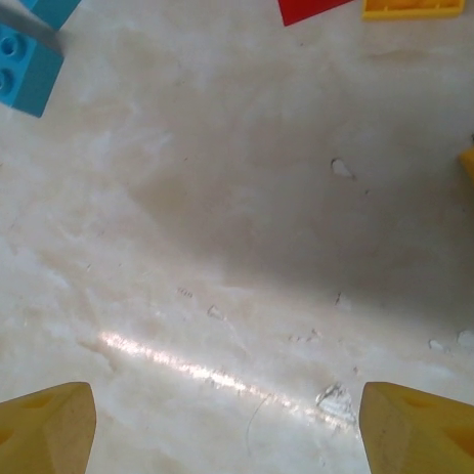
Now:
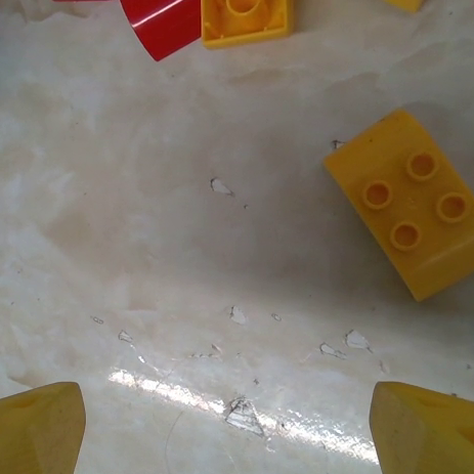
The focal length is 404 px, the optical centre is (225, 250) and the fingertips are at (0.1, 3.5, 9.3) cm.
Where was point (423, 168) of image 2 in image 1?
out of view
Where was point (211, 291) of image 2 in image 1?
[318, 275]
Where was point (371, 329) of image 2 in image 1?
out of view
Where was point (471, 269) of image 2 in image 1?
out of view
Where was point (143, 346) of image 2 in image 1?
[235, 324]
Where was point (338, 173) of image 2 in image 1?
out of view
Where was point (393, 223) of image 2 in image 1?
out of view
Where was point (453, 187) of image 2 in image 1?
out of view
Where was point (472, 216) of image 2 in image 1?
out of view
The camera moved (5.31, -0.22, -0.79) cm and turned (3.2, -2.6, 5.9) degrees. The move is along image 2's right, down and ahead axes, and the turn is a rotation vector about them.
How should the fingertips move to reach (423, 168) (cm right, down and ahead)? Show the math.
Same point in image 1: out of view, so can't triangulate
Estimated depth ~ 12.8 cm
Right of the camera = (x - centre x) * depth / focal length = (423 - 225) * 12.8 / 404 = 6.3 cm
Down from the camera = (y - centre y) * depth / focal length = (168 - 250) * 12.8 / 404 = -2.6 cm
From the fingertips = (right, down, depth) - fingertips = (6.3, -2.6, 12.8) - (0.1, 3.5, 9.3) = (6.2, -6.1, 3.5) cm
Between the fingers? no
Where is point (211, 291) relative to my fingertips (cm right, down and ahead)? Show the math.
Same point in image 1: (318, 275)
Lens distortion: small
With the camera's turn undone = (318, 275) rotated by (-3.2, 2.6, -5.9) degrees = (341, 287)
Parallax in x = 341 - 211 = 130 px
Pixels from centre = 341 - 225 = 116 px
Depth = (focal length * move right - pixels from centre * move ahead) / parallax = (404 * 5.31 - 116 * (-0.79)) / 130 = (2145.24 - (-91.64)) / 130 = 2236.88 / 130 = 17.2 cm
Right of the camera = (x - centre x) * depth / focal length = (211 - 225) * 17.2 / 404 = -0.6 cm
Down from the camera = (y - centre y) * depth / focal length = (291 - 250) * 17.2 / 404 = 1.7 cm
From the fingertips = (right, down, depth) - fingertips = (-0.6, 1.7, 17.2) - (0.1, 3.5, 9.3) = (-0.7, -1.8, 7.9) cm
Between the fingers? no
